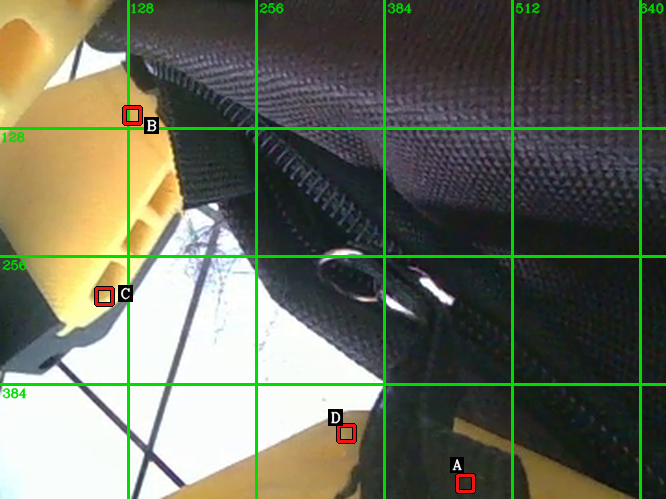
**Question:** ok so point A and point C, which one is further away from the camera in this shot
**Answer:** That's point C.

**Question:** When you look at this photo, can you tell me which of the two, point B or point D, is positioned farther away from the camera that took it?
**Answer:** Point B is the more distant one.

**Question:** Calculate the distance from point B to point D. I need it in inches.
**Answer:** It's about 4.0 inches.

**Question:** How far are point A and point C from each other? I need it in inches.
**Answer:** Just about 4.4 inches.

